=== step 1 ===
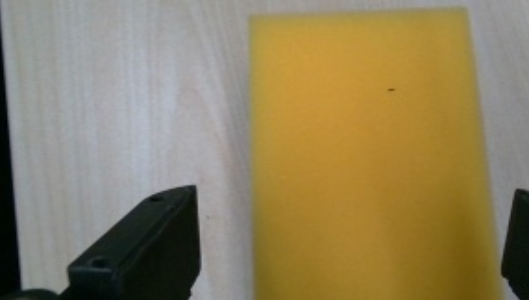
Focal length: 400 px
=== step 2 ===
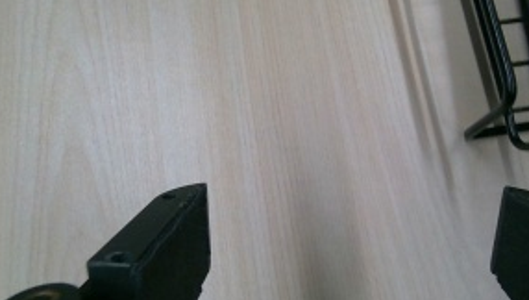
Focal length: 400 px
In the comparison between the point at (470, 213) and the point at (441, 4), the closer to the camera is the point at (470, 213).
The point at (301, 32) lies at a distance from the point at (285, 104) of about 3.6cm.
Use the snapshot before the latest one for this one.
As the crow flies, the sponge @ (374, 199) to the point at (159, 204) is 5.9cm.
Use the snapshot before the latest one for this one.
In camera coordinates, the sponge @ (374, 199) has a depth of 11.2cm.
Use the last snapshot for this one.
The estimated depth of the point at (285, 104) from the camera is 18.1cm.
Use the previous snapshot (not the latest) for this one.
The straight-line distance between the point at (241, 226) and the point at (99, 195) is 5.5cm.
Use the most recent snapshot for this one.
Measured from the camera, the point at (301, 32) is 18.9cm away.
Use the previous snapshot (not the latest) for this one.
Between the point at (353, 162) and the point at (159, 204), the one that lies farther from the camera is the point at (353, 162).
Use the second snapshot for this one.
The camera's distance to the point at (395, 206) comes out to 16.7cm.
